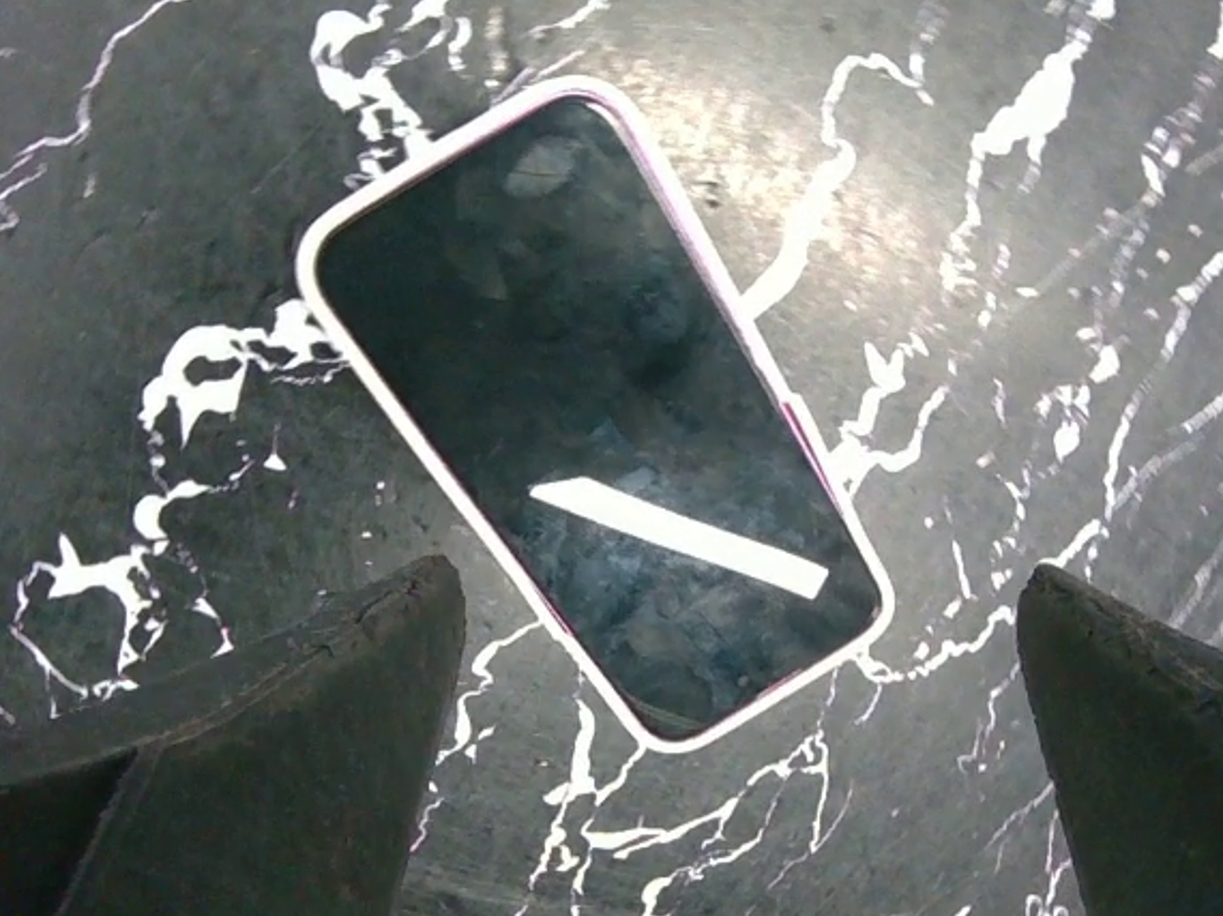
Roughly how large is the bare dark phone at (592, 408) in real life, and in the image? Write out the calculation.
Actual size ≈ 14.9 cm
Endpoints: (435, 146), (768, 702)
Apparent size = √((768 - 435)² + (702 - 146)²) = 648 px
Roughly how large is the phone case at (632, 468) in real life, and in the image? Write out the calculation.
Actual size ≈ 15.1 cm
Endpoints: (434, 144), (776, 704)
Apparent size = √((776 - 434)² + (704 - 144)²) = 656 px
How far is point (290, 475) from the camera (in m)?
0.20
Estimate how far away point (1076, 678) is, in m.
0.12
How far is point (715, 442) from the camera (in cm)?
21.1
